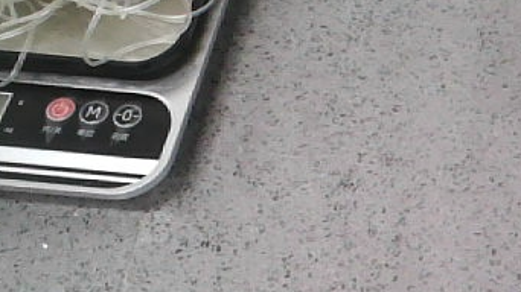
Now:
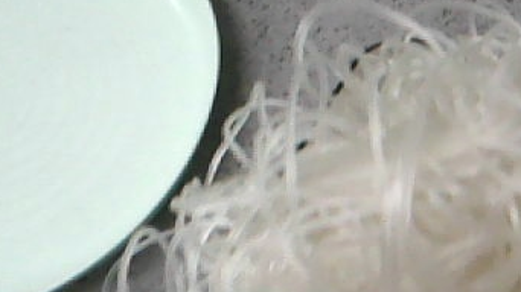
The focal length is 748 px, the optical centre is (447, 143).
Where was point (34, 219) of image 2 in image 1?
out of view
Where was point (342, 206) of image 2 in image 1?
out of view
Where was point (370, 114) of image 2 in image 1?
out of view
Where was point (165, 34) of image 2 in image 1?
out of view
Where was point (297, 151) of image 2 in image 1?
out of view
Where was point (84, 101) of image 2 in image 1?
out of view
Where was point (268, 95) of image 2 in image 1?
out of view
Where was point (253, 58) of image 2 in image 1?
out of view
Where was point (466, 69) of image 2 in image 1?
out of view
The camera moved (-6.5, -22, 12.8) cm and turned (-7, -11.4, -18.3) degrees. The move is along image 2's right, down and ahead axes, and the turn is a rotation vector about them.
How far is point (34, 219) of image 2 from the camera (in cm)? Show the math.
Same point in image 1: out of view, so can't triangulate
Depth by eye ~ 27.3 cm
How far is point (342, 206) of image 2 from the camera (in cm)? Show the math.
Same point in image 1: out of view, so can't triangulate
Depth by eye ~ 18.5 cm
